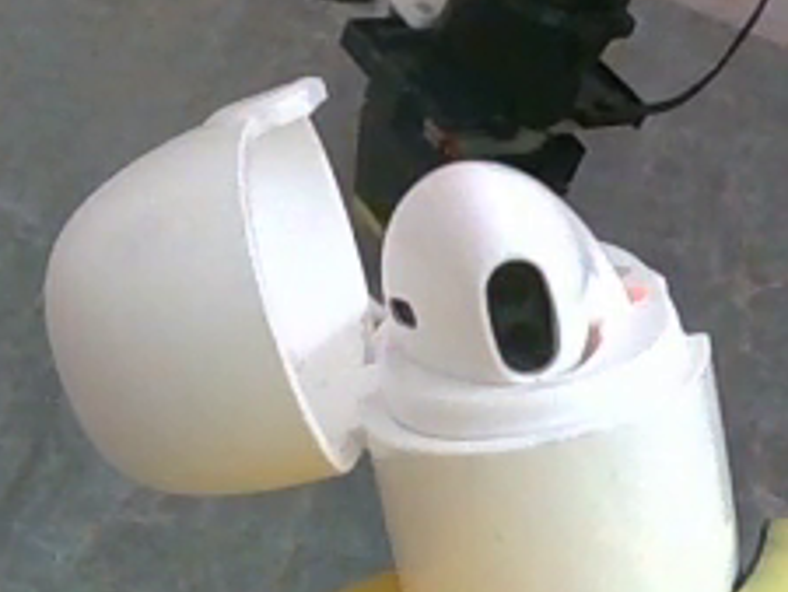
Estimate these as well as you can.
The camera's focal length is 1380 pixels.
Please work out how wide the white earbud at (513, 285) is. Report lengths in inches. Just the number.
0.5

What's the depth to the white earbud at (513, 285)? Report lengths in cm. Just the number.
7.3

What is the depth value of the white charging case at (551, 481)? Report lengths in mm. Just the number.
71

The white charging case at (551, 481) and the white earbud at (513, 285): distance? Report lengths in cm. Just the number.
1.0

